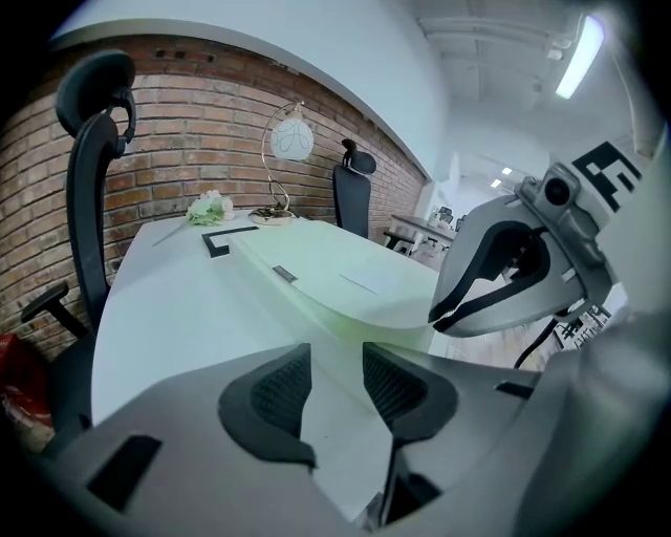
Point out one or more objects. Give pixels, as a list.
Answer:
- table (345, 305)

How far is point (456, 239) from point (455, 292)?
3.9cm

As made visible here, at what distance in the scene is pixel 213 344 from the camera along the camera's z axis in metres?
0.138

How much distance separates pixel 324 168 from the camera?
2.813 feet

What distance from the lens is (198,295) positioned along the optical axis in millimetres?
185

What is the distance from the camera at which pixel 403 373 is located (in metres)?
0.062

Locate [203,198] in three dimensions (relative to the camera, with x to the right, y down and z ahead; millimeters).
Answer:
(-422, -220, 384)

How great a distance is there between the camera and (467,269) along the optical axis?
3.24 inches

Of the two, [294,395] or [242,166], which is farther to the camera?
[242,166]

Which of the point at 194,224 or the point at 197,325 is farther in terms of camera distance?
the point at 194,224

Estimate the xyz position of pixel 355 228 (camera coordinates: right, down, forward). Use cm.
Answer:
(10.7, -24.8, 94.1)

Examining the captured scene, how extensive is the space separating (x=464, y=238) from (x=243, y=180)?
0.787m

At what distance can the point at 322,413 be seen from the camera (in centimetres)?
10.9

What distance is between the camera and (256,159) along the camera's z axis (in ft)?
1.871

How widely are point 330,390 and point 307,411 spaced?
0.097 ft

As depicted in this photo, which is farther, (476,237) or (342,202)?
(342,202)

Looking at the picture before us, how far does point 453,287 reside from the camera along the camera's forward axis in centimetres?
8.3

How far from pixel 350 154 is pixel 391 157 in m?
0.842
